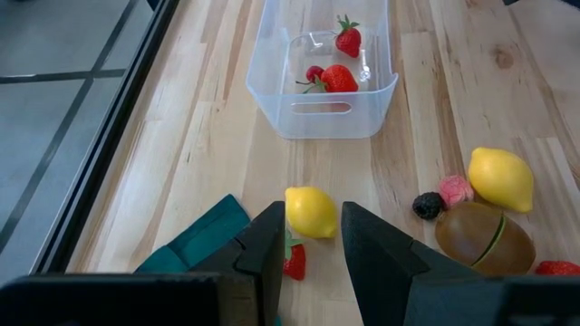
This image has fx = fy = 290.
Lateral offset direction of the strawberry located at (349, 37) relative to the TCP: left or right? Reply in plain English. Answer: It's right for the strawberry located at (349, 37).
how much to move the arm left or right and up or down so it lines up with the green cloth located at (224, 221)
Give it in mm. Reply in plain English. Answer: 81 mm to the left and 102 mm down.
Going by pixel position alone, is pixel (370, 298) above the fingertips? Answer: No.
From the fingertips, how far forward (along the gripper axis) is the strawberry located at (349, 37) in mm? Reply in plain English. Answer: About 300 mm along the axis.
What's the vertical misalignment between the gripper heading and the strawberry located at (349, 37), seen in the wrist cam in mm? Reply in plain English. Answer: Should be 81 mm up.
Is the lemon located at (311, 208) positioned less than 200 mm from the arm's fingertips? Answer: yes
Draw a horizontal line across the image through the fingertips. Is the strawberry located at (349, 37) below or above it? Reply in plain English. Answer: The strawberry located at (349, 37) appears above the fingertips in the image.
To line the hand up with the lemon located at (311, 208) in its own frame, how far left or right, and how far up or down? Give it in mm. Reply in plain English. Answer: It's 6 mm to the right and 70 mm down.
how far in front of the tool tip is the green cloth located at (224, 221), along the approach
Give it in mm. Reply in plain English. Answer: Roughly 167 mm ahead of the tips.
